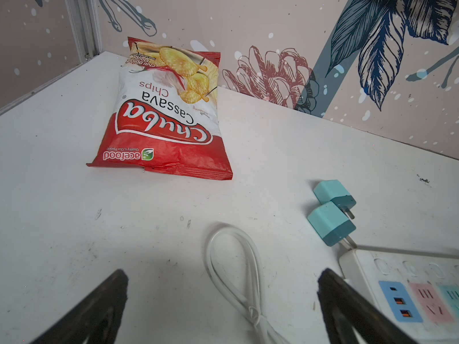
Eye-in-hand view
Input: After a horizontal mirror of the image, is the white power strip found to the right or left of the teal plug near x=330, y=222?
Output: left
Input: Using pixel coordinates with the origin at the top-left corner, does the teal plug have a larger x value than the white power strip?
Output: no
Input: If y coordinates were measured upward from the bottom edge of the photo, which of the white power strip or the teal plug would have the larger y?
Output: the teal plug
